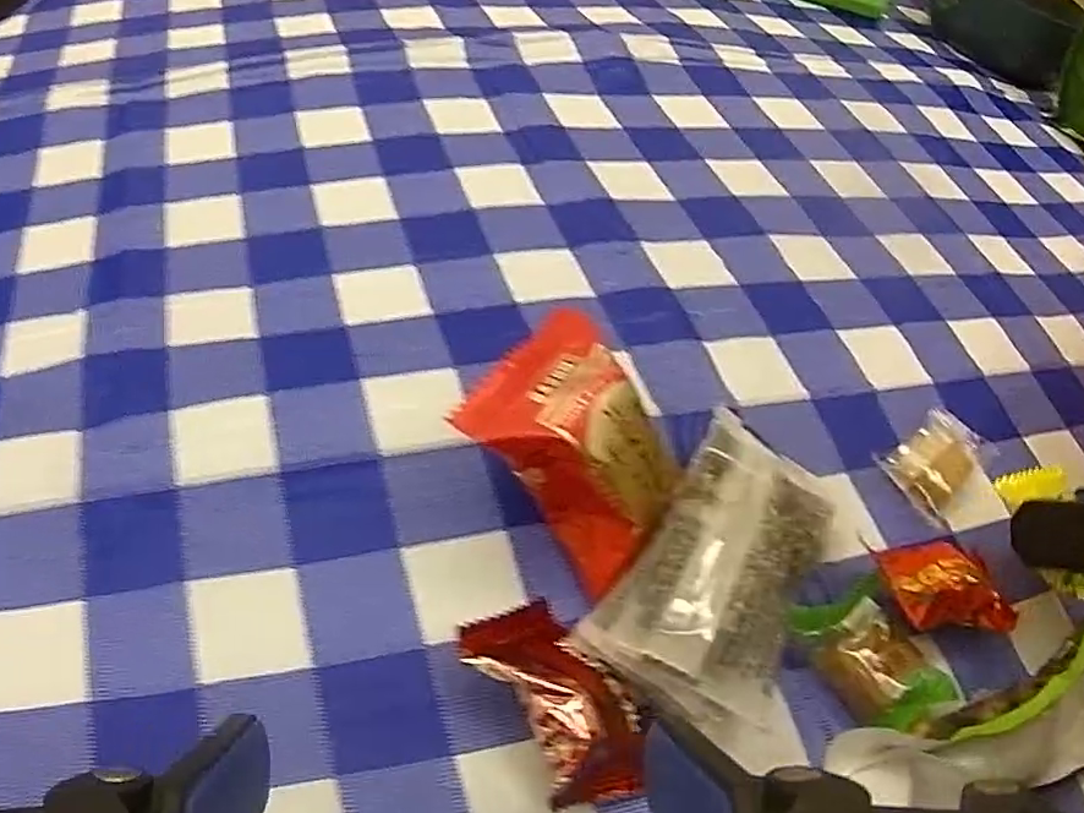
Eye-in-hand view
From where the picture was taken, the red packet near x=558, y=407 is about 216 mm away.
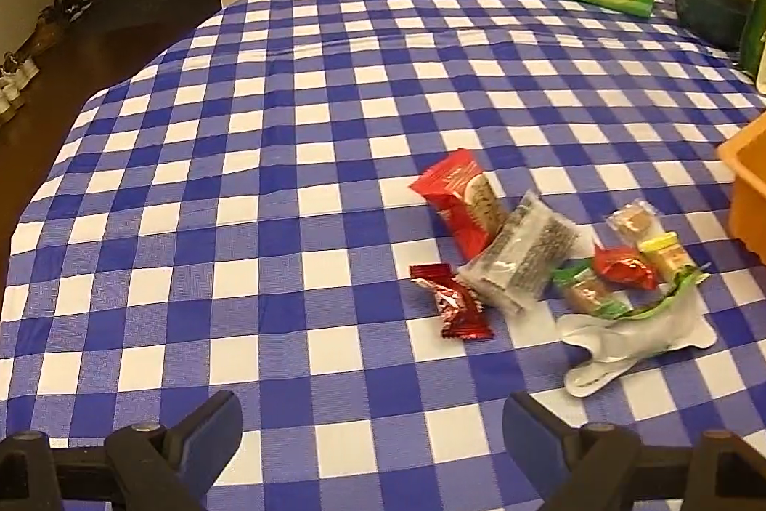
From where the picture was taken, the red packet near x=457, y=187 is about 314 mm away.
